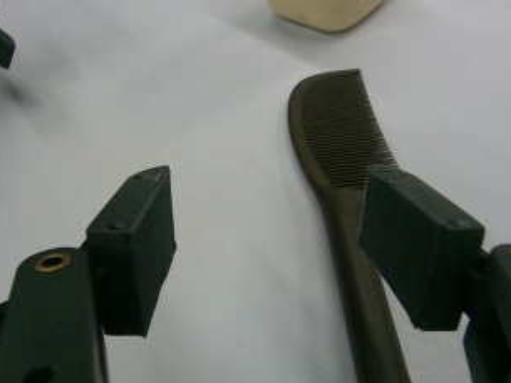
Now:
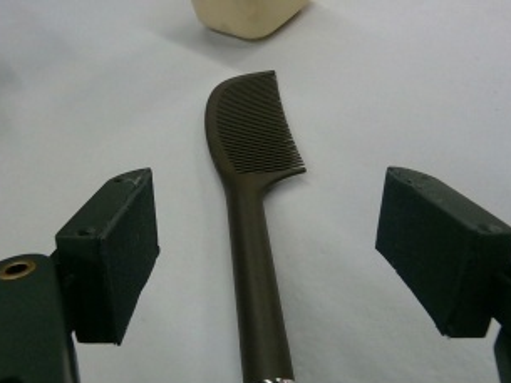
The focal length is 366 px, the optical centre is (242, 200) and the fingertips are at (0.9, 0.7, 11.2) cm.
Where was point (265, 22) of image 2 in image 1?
[347, 14]
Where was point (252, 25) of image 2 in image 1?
[332, 17]
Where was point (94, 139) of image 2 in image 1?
[165, 136]
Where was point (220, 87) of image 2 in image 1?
[301, 86]
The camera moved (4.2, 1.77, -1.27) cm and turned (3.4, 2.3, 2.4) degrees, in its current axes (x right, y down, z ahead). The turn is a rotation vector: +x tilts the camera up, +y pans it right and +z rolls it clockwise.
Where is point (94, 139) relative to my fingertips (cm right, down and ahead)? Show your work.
Match in image 1: (165, 136)
Lens distortion: small
With the camera's turn undone = (165, 136) rotated by (-3.4, -2.3, -2.4) degrees = (148, 161)
Parallax in x = 148 - 94 = 54 px
Pixels from centre = 148 - 242 = -94 px
Depth = (focal length × move right - pixels from centre × move ahead) / parallax = (366 × 4.2 - (-94) × (-1.27)) / 54 = (1537.2 - 119.38) / 54 = 1417.82 / 54 = 26.3 cm
Right of the camera = (x - centre x) × depth / focal length = (94 - 242) × 26.3 / 366 = -10.6 cm
Down from the camera = (y - centre y) × depth / focal length = (139 - 200) × 26.3 / 366 = -4.4 cm
From the fingertips = (right, down, depth) - fingertips = (-10.6, -4.4, 26.3) - (0.9, 0.7, 11.2) = (-11.5, -5.1, 15.1) cm
Between the fingers? no
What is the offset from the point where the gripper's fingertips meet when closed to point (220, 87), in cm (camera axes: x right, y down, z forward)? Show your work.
Match in image 1: (301, 86)
Lens distortion: small
With the camera's turn undone = (301, 86) rotated by (-3.4, -2.3, -2.4) degrees = (281, 108)
Parallax in x = 281 - 220 = 61 px
Pixels from centre = 281 - 242 = 39 px
Depth = (focal length × move right - pixels from centre × move ahead) / parallax = (366 × 4.2 - 39 × (-1.27)) / 61 = (1537.2 - (-49.53)) / 61 = 1586.73 / 61 = 26.0 cm
Right of the camera = (x - centre x) × depth / focal length = (220 - 242) × 26.0 / 366 = -1.6 cm
Down from the camera = (y - centre y) × depth / focal length = (87 - 200) × 26.0 / 366 = -8.0 cm
From the fingertips = (right, down, depth) - fingertips = (-1.6, -8.0, 26.0) - (0.9, 0.7, 11.2) = (-2.5, -8.7, 14.8) cm
Between the fingers? no
